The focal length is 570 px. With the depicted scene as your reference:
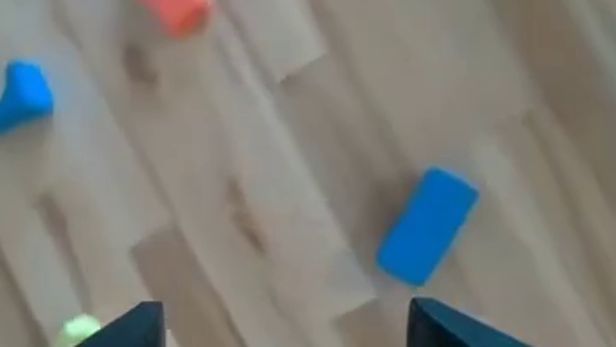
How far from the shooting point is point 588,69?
0.337m

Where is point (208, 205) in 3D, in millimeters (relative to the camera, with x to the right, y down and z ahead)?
(-65, 21, 363)

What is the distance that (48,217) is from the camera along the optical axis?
37.8 cm

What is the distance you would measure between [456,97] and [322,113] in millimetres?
77

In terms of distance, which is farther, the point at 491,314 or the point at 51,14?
the point at 51,14

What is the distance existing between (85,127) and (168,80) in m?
0.067

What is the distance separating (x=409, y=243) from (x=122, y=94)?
0.677ft

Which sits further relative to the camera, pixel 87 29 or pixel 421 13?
pixel 87 29

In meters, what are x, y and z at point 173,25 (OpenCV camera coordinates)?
(-0.084, -0.091, 0.352)

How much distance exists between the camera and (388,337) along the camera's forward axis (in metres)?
0.350

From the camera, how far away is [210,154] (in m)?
0.363

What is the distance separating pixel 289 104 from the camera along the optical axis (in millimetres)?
357

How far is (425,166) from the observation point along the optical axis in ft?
1.139

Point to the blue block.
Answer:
(426, 224)

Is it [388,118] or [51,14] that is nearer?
[388,118]

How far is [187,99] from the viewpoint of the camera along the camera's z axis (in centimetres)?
36.5

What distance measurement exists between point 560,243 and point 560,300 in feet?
0.106

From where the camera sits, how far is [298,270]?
0.357 metres
